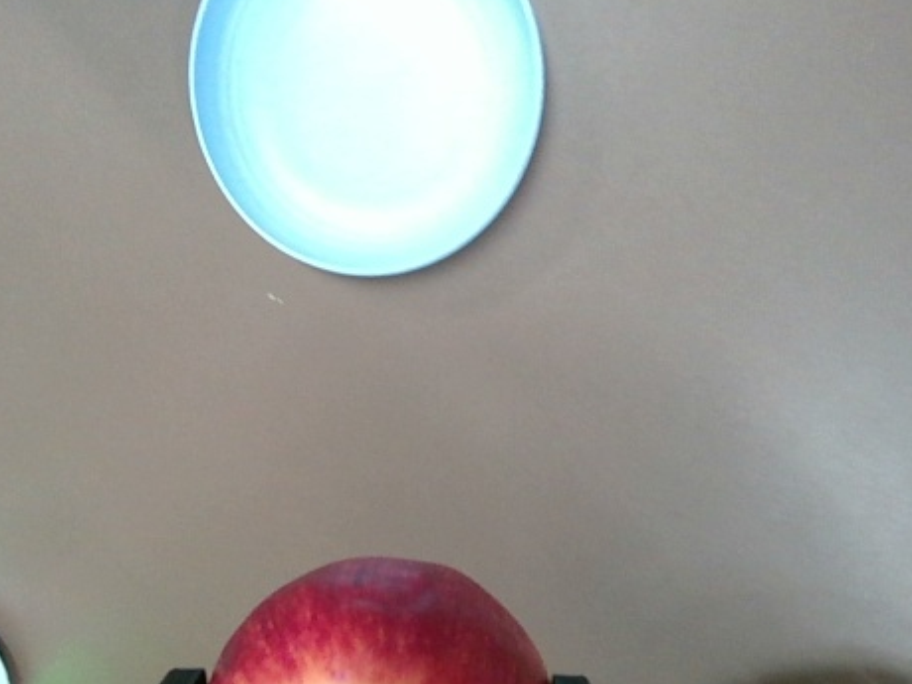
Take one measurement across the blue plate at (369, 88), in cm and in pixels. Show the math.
Physical size ~ 19.7 cm
Edge pixels: (193, 116), (540, 116)
Size in the image = 540 - 193 = 347 px
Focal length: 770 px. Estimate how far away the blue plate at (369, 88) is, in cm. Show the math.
Depth = focal length * physical size / size in the image = 770 * 19.7 / 347 = 43.7 cm
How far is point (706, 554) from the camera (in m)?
0.501
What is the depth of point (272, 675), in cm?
13.0
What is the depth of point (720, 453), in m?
0.477
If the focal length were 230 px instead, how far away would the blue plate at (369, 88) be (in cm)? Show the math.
Depth = focal length * physical size / size in the image = 230 * 19.7 / 347 = 13.1 cm
